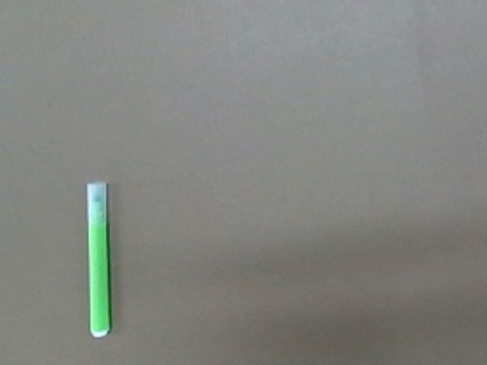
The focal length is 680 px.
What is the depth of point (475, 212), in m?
0.553
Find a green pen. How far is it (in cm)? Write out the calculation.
Location: (100, 259)
Edges: (96, 183), (100, 336)
Apparent size = √((100 - 96)² + (336 - 183)²) = 153 px
True size ≈ 13.2 cm
Distance from the camera = focal length · true size / apparent size = 680 · 13.2 / 153 = 58.7 cm
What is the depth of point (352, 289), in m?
0.564
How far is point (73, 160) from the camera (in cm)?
56.7
